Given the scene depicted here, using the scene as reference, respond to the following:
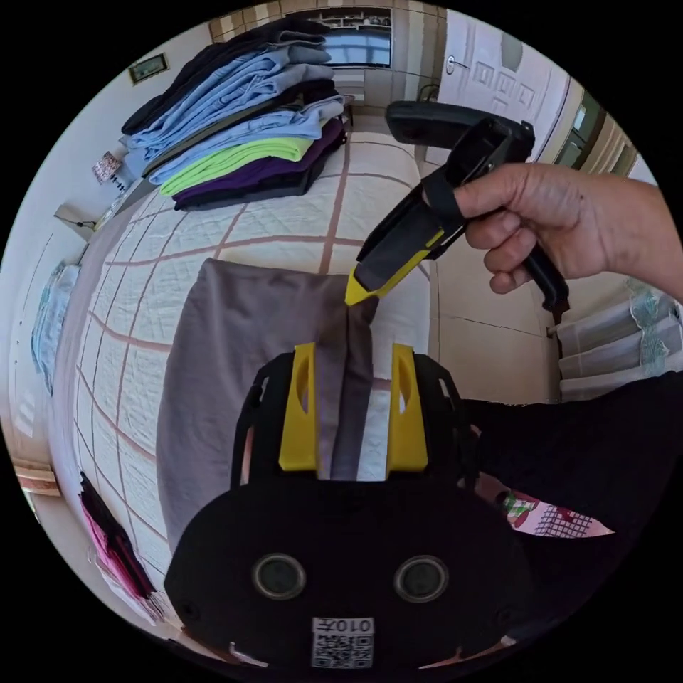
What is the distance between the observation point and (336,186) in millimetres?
297

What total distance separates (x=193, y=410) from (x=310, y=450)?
0.220 metres

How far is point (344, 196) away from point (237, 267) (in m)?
0.217

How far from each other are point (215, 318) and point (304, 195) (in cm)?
26.9

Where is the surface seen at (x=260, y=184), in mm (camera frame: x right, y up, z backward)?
(-159, 313, -287)

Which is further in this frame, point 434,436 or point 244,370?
point 244,370

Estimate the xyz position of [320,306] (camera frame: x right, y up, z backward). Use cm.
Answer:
(-2.5, 4.6, -21.7)

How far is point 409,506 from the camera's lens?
0.145 ft

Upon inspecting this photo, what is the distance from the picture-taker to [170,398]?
195 millimetres

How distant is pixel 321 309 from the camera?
216 mm

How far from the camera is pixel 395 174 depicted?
0.298m

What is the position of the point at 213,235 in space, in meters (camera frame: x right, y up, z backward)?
(-0.244, 0.212, -0.293)

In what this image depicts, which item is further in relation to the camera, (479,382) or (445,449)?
(479,382)

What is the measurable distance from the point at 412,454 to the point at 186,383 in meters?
0.260

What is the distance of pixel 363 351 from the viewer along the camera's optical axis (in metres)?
0.213

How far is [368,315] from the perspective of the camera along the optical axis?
0.223m

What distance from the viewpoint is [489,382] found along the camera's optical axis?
0.812 meters

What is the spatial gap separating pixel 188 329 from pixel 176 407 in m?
0.103

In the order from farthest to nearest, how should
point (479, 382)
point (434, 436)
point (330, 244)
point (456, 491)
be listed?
point (479, 382), point (330, 244), point (434, 436), point (456, 491)

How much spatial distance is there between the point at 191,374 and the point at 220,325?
0.073 metres

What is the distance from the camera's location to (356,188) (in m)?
0.290

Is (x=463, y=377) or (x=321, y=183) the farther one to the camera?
(x=463, y=377)

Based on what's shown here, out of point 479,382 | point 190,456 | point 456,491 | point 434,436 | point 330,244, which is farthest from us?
point 479,382
